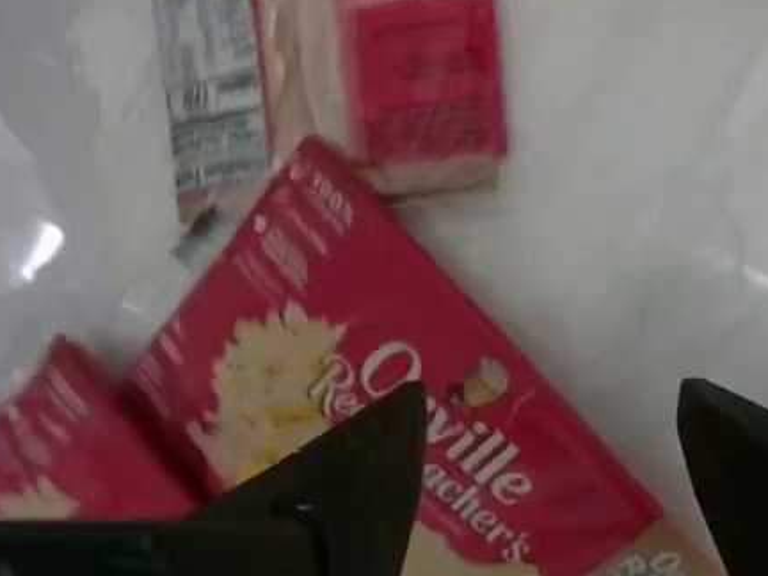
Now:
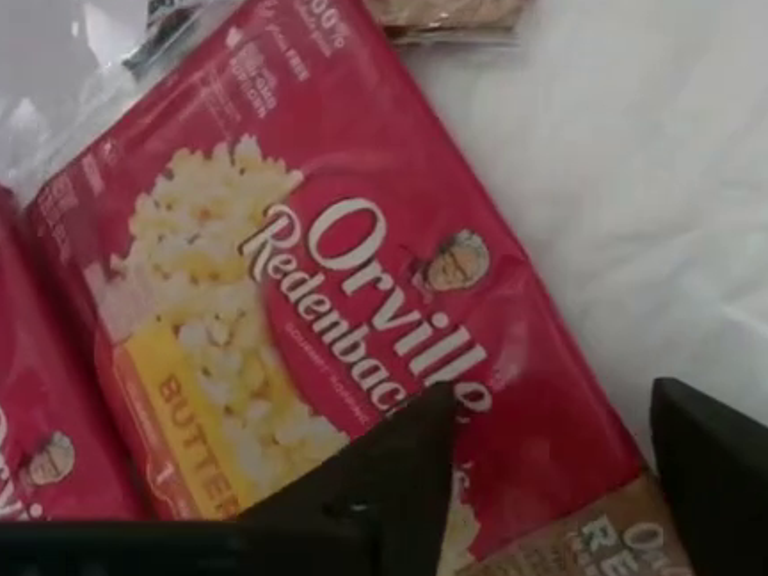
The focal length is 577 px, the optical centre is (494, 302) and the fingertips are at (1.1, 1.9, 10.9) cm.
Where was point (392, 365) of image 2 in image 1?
[447, 467]
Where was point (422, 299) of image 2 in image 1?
[461, 414]
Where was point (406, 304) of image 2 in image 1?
[449, 419]
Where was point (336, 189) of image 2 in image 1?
[374, 337]
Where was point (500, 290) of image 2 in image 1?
[522, 398]
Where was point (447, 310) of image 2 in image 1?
[483, 419]
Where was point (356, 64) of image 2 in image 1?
[366, 235]
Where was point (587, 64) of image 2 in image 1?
[558, 213]
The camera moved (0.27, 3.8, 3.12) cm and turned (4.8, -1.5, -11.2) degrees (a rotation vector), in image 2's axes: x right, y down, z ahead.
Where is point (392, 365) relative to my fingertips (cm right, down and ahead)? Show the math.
In image 1: (447, 467)
Lens distortion: small
With the camera's turn undone = (447, 467) rotated by (-4.8, 1.5, 11.2) degrees = (424, 509)
Shift in y = 509 − 365 = 144 px
Pixels from centre = 509 − 302 = 207 px
Depth = (focal length × move down − pixels from centre × move ahead) / shift = (577 × 3.8 − 207 × 3.12) / 144 = (2192.6 − 645.84) / 144 = 1546.76 / 144 = 10.7 cm
Right of the camera = (x − centre x) × depth / focal length = (392 − 494) × 10.7 / 577 = -1.9 cm
Down from the camera = (y − centre y) × depth / focal length = (365 − 302) × 10.7 / 577 = 1.2 cm
From the fingertips = (right, down, depth) − fingertips = (-1.9, 1.2, 10.7) − (1.1, 1.9, 10.9) = (-3.0, -0.7, -0.2) cm
Would closing now pinch that exact spot? maybe
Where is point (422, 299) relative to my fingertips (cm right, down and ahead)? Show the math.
In image 1: (461, 414)
Lens distortion: small
With the camera's turn undone = (461, 414) rotated by (-4.8, 1.5, 11.2) degrees = (449, 457)
Shift in y = 457 − 299 = 158 px
Pixels from centre = 457 − 302 = 155 px
Depth = (focal length × move down − pixels from centre × move ahead) / shift = (577 × 3.8 − 155 × 3.12) / 158 = (2192.6 − 483.6) / 158 = 1709 / 158 = 10.8 cm
Right of the camera = (x − centre x) × depth / focal length = (422 − 494) × 10.8 / 577 = -1.3 cm
Down from the camera = (y − centre y) × depth / focal length = (299 − 302) × 10.8 / 577 = -0.1 cm
From the fingertips = (right, down, depth) − fingertips = (-1.3, -0.1, 10.8) − (1.1, 1.9, 10.9) = (-2.4, -2.0, -0.1) cm
Would closing now pinch that exact spot? no
